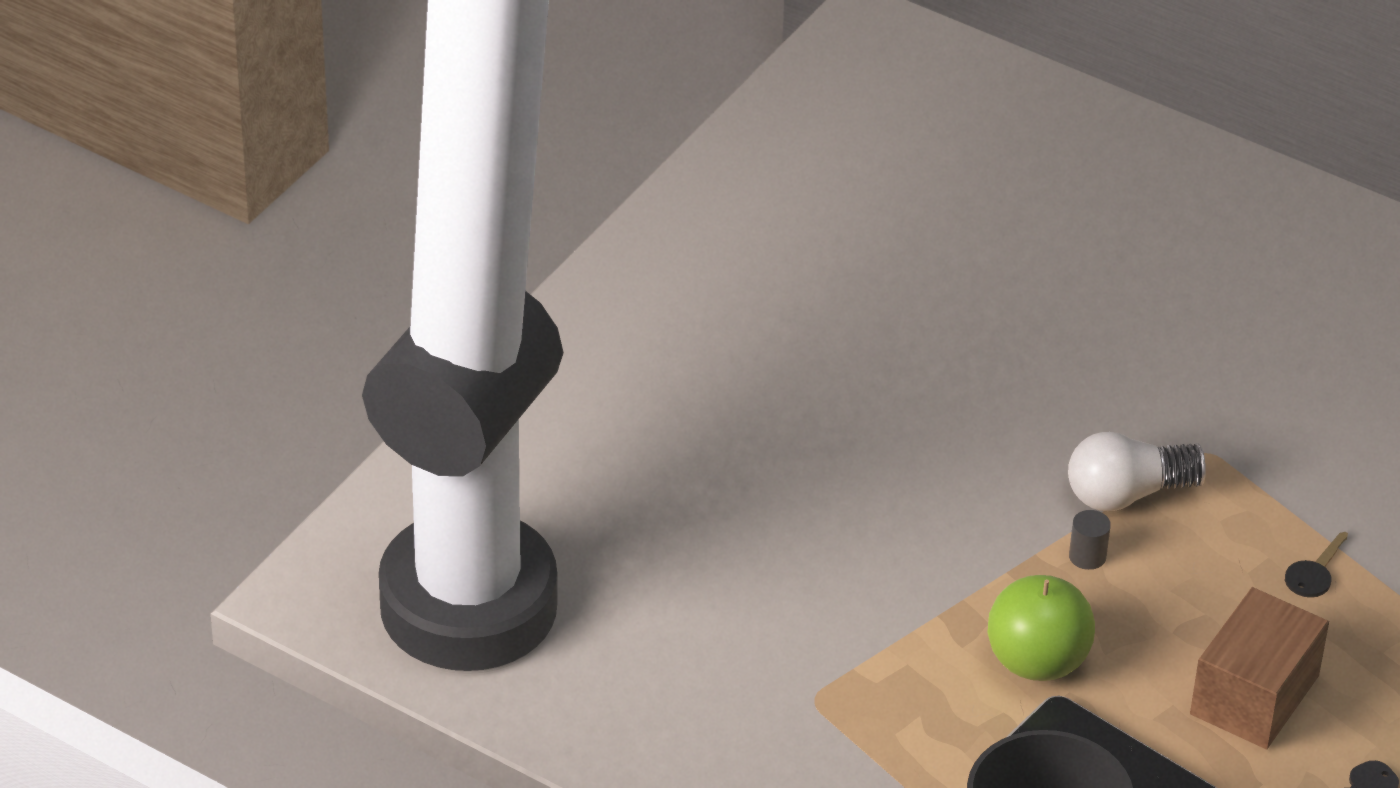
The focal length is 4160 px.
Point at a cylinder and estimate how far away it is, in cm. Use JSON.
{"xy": [1089, 539], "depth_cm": 237.0}
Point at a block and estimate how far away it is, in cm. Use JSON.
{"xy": [1259, 667], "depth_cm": 227.3}
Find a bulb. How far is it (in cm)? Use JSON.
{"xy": [1130, 469], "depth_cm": 239.3}
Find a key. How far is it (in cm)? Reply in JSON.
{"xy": [1313, 572], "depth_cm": 238.6}
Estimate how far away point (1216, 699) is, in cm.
228.9
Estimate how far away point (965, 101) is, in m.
2.69
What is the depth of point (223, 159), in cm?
371.8
